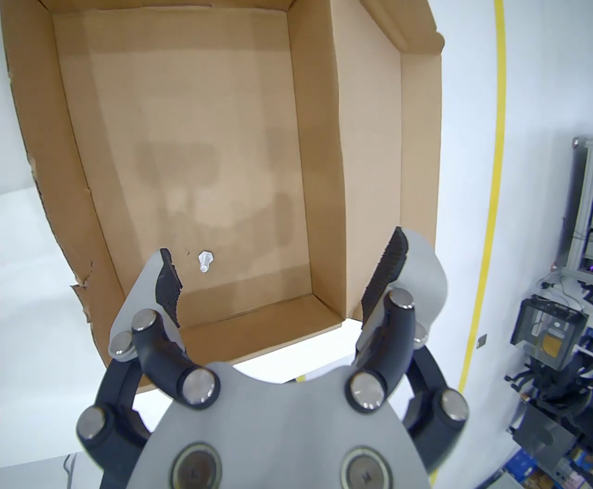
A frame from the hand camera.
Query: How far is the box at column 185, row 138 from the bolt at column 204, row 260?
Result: roughly 11.9 centimetres
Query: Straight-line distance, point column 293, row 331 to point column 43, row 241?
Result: roughly 24.7 centimetres
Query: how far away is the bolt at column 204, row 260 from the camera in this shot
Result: roughly 23.1 centimetres
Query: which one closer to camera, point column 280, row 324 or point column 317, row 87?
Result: point column 317, row 87
